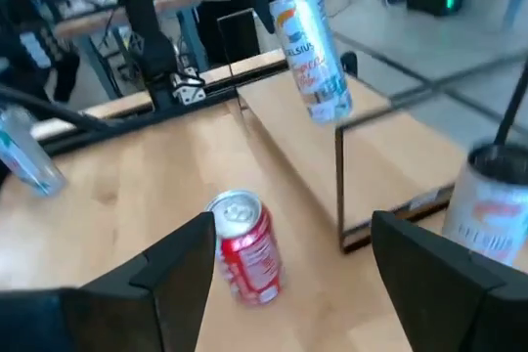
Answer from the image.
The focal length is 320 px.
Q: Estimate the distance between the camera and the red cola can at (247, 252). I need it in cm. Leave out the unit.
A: 27.6
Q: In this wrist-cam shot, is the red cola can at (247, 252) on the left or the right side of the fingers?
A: left
